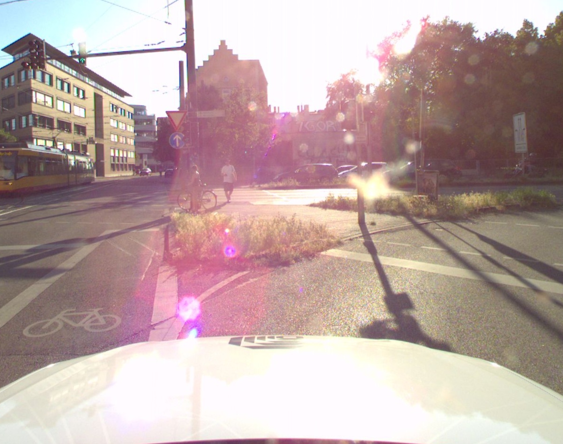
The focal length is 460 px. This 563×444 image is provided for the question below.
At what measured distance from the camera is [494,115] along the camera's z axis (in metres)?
39.7

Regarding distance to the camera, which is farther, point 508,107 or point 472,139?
point 472,139

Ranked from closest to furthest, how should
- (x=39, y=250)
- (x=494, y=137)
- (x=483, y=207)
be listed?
(x=39, y=250), (x=483, y=207), (x=494, y=137)

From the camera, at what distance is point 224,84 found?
7656cm

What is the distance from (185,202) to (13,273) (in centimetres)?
1298

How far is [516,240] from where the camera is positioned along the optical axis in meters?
9.19

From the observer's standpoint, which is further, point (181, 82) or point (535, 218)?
point (181, 82)

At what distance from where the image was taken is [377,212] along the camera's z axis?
13771 mm

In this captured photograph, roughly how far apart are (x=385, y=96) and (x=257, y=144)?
42.5ft

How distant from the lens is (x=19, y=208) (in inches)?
747

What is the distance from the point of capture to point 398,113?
136 feet

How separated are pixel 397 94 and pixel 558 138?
16576mm

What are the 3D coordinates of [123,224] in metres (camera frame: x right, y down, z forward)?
(-4.50, 0.04, 12.77)

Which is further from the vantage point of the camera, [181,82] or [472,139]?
[472,139]

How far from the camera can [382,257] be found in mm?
7695

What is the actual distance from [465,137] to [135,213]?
133 ft

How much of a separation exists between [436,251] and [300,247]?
7.54 feet

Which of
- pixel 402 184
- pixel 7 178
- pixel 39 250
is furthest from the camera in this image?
pixel 7 178

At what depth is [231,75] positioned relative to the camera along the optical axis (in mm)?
76439

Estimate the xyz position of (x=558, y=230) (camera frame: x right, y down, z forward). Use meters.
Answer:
(5.91, 0.13, 10.21)

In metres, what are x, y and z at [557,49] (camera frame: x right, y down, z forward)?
(23.96, -14.99, 39.57)

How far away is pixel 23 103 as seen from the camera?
6536cm

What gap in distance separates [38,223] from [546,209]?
49.2 ft
